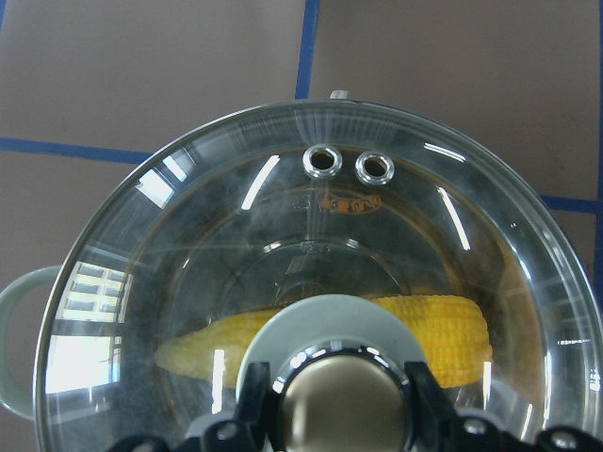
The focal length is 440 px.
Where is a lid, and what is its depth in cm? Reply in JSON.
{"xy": [193, 297], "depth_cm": 21.8}
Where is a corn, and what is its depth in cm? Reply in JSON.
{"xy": [447, 324], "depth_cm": 22.0}
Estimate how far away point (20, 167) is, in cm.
32.4
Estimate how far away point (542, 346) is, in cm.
19.8
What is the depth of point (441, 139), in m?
0.198
